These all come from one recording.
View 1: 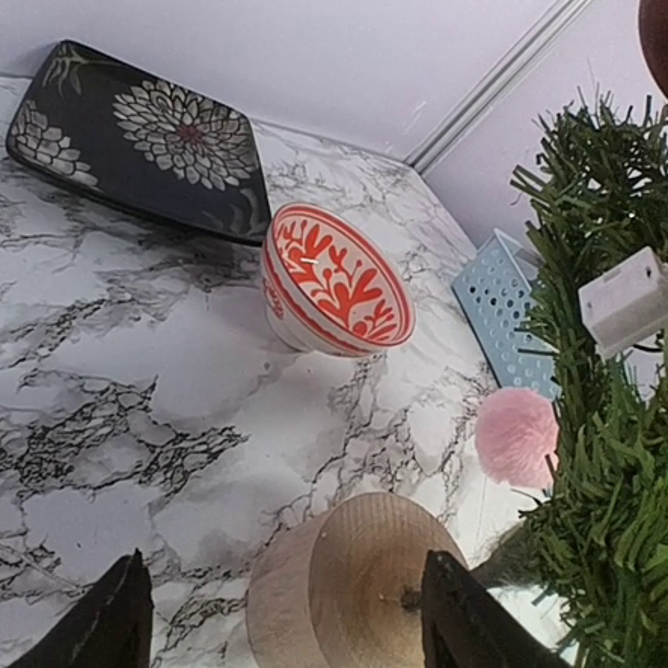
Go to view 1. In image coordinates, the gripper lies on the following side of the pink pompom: left.
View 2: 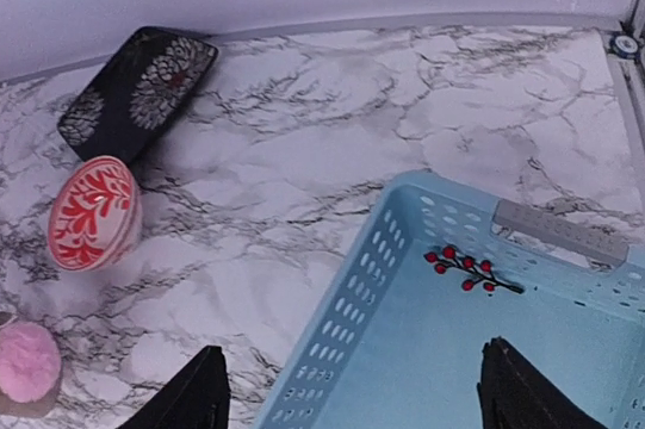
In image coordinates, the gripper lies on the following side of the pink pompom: right.
